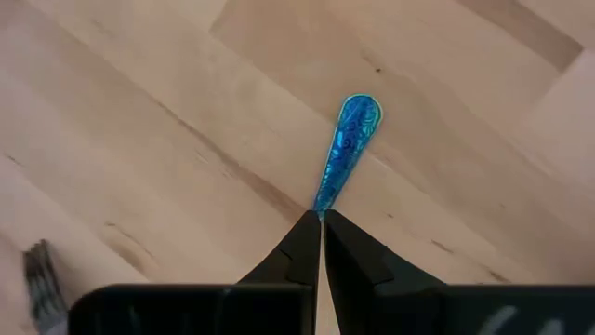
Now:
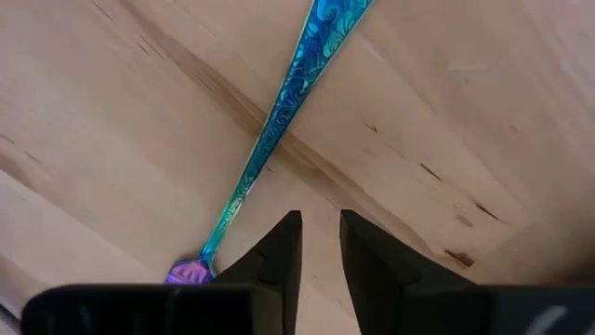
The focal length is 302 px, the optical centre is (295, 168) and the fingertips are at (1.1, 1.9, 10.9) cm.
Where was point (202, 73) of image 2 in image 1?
[263, 187]
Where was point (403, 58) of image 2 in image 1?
[403, 164]
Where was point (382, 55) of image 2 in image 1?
[387, 164]
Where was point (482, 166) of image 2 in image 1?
[485, 238]
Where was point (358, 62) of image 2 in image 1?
[371, 171]
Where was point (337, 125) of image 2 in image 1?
[362, 216]
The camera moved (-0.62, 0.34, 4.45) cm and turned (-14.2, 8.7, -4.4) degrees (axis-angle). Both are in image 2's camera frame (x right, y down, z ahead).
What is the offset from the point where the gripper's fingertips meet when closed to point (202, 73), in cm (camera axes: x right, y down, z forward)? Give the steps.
Same point in image 1: (263, 187)
Lens distortion: small
Corrected for the turn = (263, 187) rotated by (14.2, -8.7, 4.4) degrees = (216, 106)
Disparity in y = 106 - 73 = 33 px
Pixels from centre = 106 - 168 = -62 px
Depth = (focal length × move down - pixels from centre × move ahead) / disparity = (302 × 0.34 - (-62) × 4.45) / 33 = (102.68 - (-275.9)) / 33 = 378.58 / 33 = 11.5 cm
Right of the camera = (x - centre x) × depth / focal length = (202 - 295) × 11.5 / 302 = -3.5 cm
Down from the camera = (y - centre y) × depth / focal length = (73 - 168) × 11.5 / 302 = -3.6 cm
Offset = (right, down, depth) - fingertips = (-3.5, -3.6, 11.5) - (1.1, 1.9, 10.9) = (-4.6, -5.5, 0.6) cm
Between the fingers? no
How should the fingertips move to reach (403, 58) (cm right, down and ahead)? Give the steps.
Same point in image 1: (403, 164)
Lens distortion: small
Corrected for the turn = (403, 164) rotated by (14.2, -8.7, 4.4) degrees = (359, 96)
Disparity in x = 359 - 403 = -44 px
Pixels from centre = 359 - 295 = 64 px
Depth = (focal length × move right - pixels from centre × move ahead) / disparity = (302 × (-0.62) - 64 × 4.45) / (-44) = (-187.24 - 284.8) / (-44) = -472.04 / (-44) = 10.7 cm
Right of the camera = (x - centre x) × depth / focal length = (403 - 295) × 10.7 / 302 = 3.8 cm
Down from the camera = (y - centre y) × depth / focal length = (58 - 168) × 10.7 / 302 = -3.9 cm
Offset = (right, down, depth) - fingertips = (3.8, -3.9, 10.7) - (1.1, 1.9, 10.9) = (2.7, -5.8, -0.2) cm
Between the fingers? no
